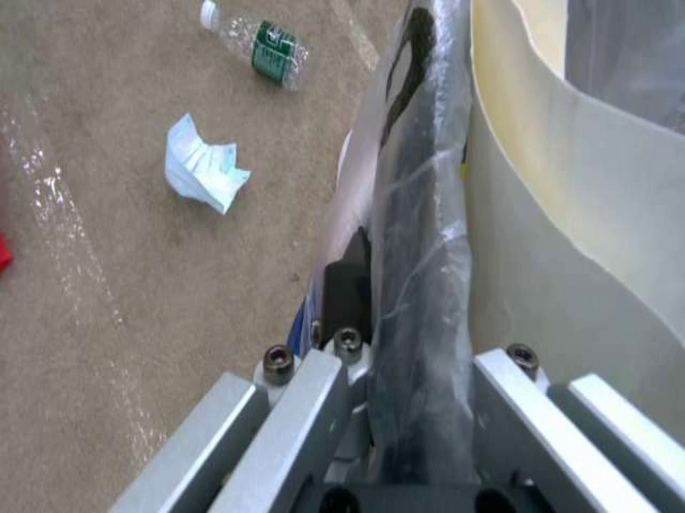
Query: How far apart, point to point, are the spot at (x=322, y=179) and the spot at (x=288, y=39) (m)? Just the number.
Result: 0.18
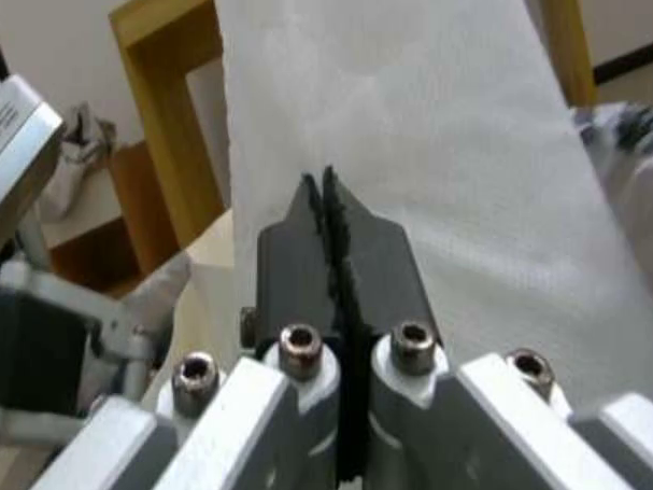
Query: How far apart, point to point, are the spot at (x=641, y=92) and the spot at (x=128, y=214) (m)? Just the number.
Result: 1.74
